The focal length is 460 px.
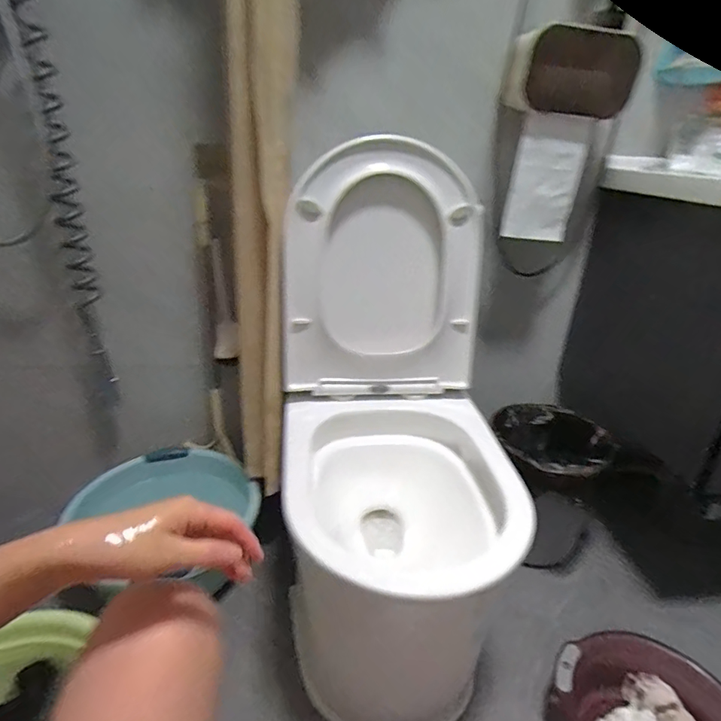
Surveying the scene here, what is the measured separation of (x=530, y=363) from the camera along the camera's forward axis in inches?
46.61

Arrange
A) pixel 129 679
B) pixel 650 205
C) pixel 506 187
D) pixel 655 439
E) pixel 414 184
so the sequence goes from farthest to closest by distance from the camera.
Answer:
1. pixel 655 439
2. pixel 650 205
3. pixel 506 187
4. pixel 414 184
5. pixel 129 679

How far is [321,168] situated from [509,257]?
0.434 m

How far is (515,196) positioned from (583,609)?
0.840 meters

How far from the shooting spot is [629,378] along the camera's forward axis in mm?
1139

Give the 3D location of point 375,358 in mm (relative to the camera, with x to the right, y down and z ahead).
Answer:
(29, -4, 878)

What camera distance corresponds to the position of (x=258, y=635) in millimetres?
848

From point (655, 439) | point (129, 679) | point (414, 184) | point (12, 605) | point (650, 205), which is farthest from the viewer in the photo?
point (655, 439)

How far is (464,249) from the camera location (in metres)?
0.836

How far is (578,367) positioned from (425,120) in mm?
719

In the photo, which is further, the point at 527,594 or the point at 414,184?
the point at 527,594

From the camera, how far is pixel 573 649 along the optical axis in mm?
766

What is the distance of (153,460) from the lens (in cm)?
109.8

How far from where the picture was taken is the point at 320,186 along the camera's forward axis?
0.781m

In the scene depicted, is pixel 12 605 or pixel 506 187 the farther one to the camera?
pixel 506 187

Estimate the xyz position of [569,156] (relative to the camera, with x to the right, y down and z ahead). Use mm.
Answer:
(396, -386, 880)

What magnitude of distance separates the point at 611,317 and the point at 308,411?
2.564ft

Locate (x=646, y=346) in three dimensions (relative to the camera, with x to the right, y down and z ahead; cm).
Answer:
(68.3, -3.3, 110.6)

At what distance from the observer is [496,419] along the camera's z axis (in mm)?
1062

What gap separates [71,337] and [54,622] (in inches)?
24.25

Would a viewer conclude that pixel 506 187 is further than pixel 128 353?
No

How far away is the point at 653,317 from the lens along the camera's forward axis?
3.555 feet

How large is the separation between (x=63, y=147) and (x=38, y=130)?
2.51 inches
